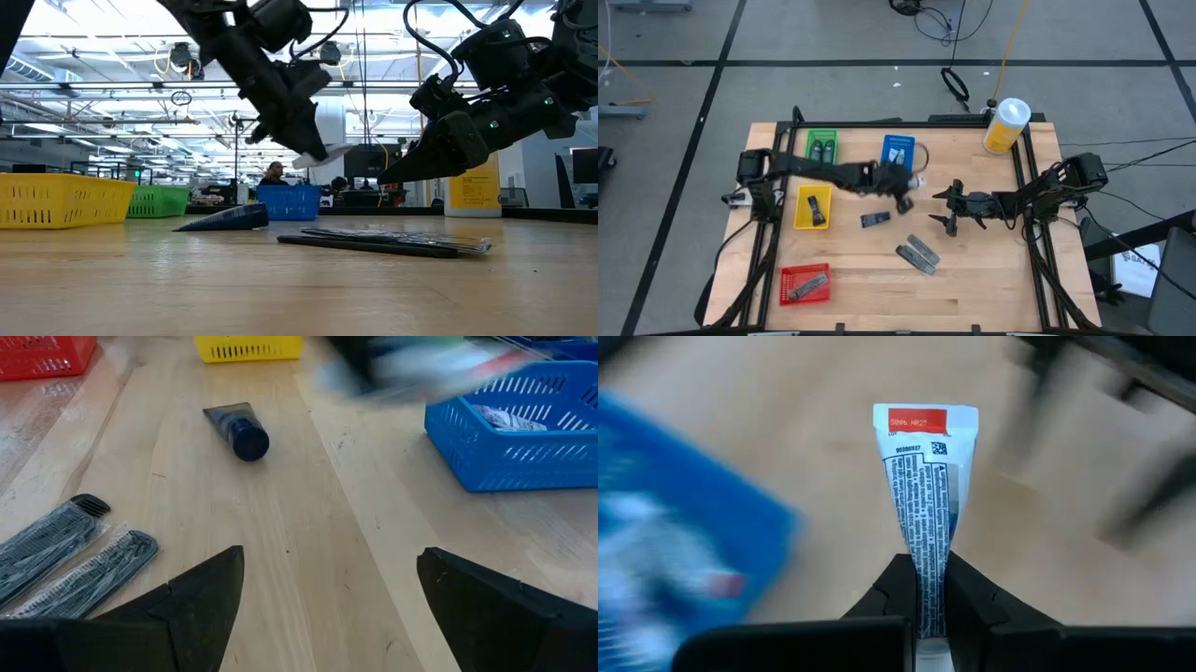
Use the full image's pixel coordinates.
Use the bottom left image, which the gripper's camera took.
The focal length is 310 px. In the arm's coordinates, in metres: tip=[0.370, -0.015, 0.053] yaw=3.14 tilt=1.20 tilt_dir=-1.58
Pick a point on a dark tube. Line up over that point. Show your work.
Dark tube: pixel (239, 431)
Going straight down, the gripper lands at: (320, 635)
Offset right in the image ≈ -0.055 m
Offset up in the image ≈ 0.139 m
Image right, in the arm's axes = (cos(yaw), sin(yaw)) = (cos(3.14), sin(3.14)) = (-1.000, 0.002)
Image up, in the arm's axes = (-sin(yaw), cos(yaw)) = (-0.002, -1.000)
Move = offset right × image right + offset up × image up = -0.055 × (-1.000, 0.002) + 0.139 × (-0.002, -1.000) = (0.055, -0.139) m
Goal = tip + move = (0.370, -0.015) + (0.055, -0.139) = (0.425, -0.154) m
Distance to move = √(0.055² + (-0.139)²) = 0.149 m
Lined up to begin with (within 0.02 m)? 0.149 ≥ 0.02, so no
